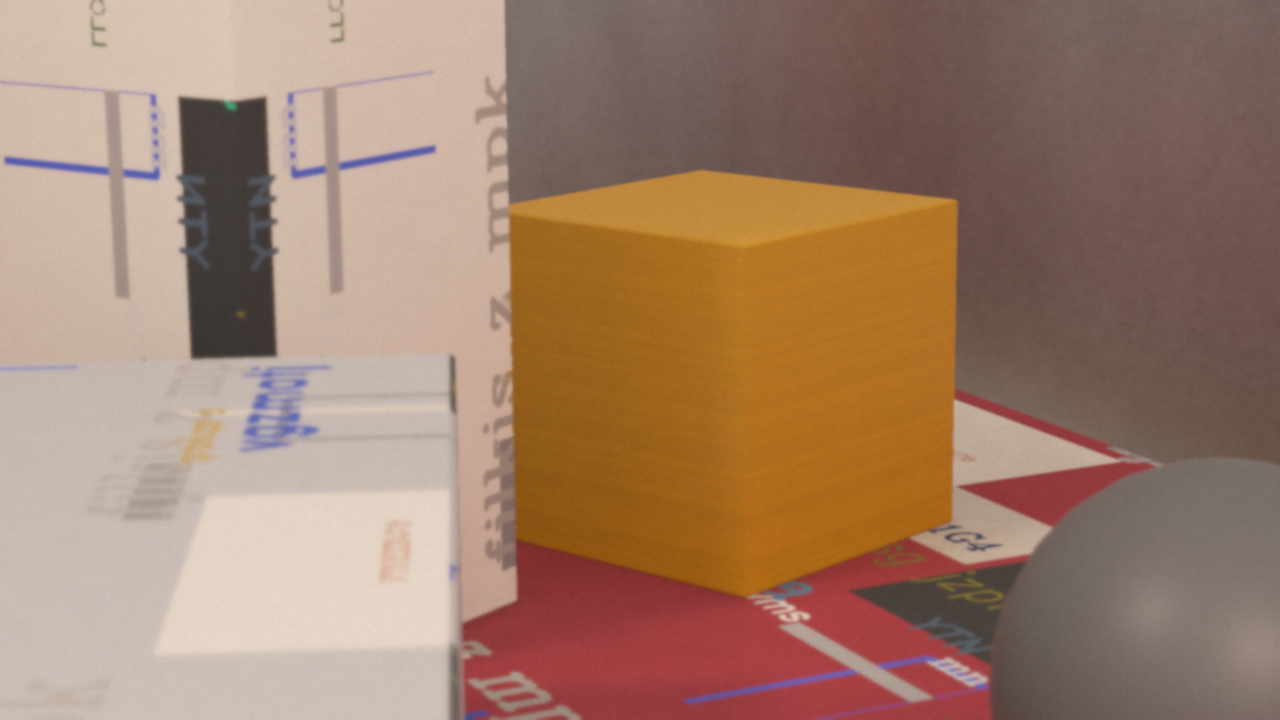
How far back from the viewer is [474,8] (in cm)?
42.5

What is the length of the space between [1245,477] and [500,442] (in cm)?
16.2

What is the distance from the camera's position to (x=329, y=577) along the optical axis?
0.877ft

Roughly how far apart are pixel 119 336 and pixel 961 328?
0.346 m

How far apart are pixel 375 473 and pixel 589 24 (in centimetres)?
60.7

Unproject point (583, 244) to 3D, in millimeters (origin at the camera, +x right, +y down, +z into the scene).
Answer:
(-10, -21, 467)

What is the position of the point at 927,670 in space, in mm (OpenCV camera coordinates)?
(46, 50, 418)

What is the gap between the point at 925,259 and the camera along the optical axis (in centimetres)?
48.2

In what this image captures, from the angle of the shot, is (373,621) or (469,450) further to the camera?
(469,450)

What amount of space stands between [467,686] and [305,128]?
0.092m

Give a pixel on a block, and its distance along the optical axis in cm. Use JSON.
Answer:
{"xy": [731, 375], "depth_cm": 44.9}

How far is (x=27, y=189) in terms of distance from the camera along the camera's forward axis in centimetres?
41.1

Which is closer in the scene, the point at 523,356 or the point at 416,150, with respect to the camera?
the point at 416,150

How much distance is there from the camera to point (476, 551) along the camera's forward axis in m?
0.443

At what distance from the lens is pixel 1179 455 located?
62.7cm

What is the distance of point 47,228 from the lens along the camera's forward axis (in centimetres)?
41.0

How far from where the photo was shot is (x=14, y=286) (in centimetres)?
41.7

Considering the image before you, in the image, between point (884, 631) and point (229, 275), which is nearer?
point (229, 275)
